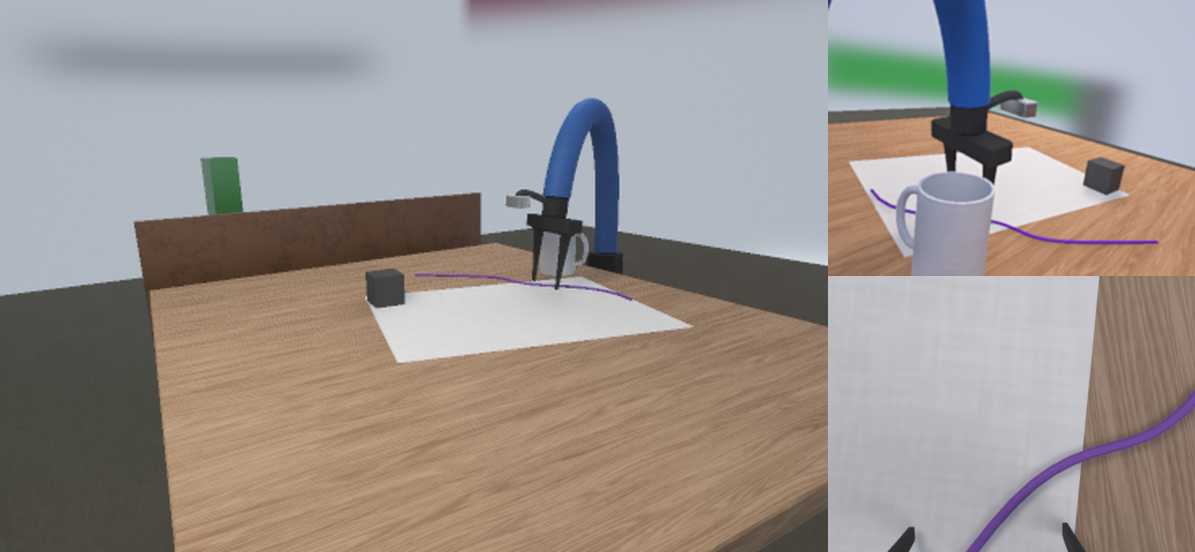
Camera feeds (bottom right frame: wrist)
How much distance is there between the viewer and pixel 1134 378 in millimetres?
165

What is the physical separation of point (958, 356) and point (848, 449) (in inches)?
3.18

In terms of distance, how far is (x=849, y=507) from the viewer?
0.539ft

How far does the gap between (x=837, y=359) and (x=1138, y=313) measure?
171mm

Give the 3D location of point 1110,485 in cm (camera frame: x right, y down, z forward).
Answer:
(5.4, 3.9, 16.4)

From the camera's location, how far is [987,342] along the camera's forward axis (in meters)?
0.166

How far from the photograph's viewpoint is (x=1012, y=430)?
165mm

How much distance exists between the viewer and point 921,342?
16.6 centimetres

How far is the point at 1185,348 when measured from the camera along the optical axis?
0.165m

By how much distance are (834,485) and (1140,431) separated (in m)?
0.172

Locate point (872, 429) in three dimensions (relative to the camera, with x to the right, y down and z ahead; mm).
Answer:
(-78, 9, 165)

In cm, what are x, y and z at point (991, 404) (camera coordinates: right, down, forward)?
(-1.1, -0.5, 16.5)

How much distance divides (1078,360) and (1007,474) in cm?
7.4

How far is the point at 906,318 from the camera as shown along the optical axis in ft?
0.546

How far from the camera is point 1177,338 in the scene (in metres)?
0.165

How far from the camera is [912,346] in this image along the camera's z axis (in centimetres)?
16.6

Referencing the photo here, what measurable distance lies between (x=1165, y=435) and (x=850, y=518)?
18.1cm
